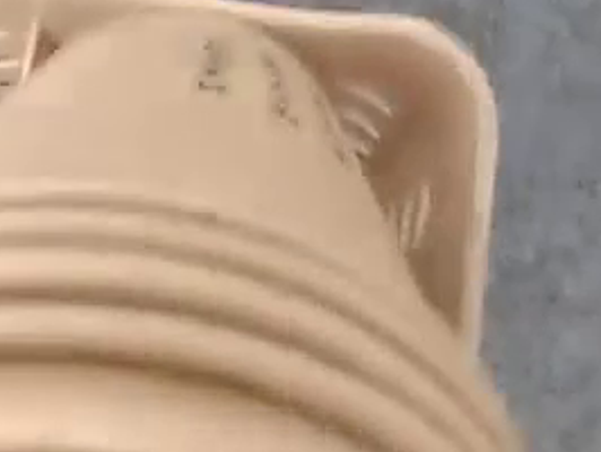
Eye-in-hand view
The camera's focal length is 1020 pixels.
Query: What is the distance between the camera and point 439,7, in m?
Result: 0.327 m
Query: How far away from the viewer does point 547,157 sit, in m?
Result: 0.322 m
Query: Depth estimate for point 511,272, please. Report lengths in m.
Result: 0.314 m
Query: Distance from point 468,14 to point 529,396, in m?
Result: 0.124 m
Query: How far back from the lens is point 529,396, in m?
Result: 0.308 m
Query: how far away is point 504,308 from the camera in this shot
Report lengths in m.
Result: 0.312 m
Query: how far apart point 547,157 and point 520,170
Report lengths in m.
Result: 0.010 m
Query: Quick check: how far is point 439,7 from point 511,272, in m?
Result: 0.089 m
